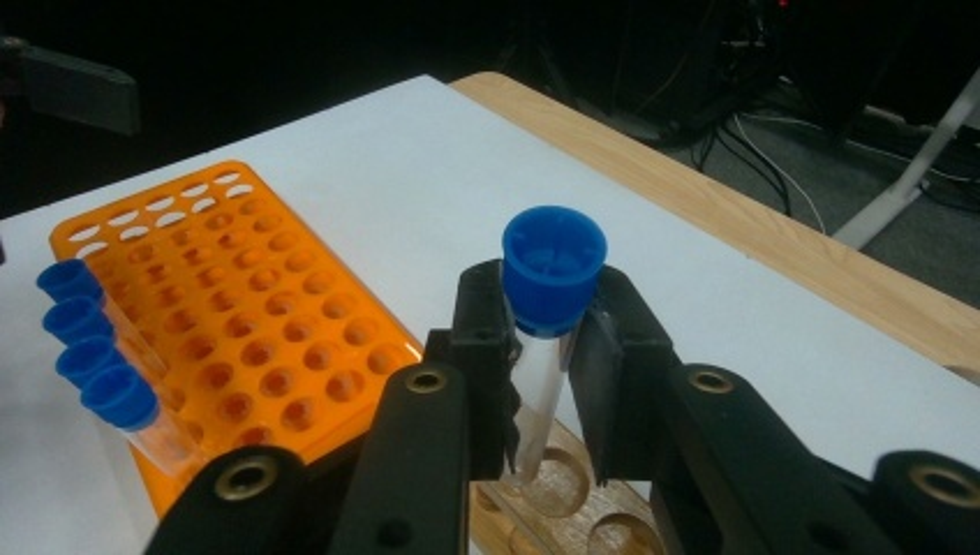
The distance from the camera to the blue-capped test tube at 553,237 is 0.068 m.
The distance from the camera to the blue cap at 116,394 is 0.157 m.
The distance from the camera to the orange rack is 0.253 m.
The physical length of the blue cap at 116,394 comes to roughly 0.022 m.
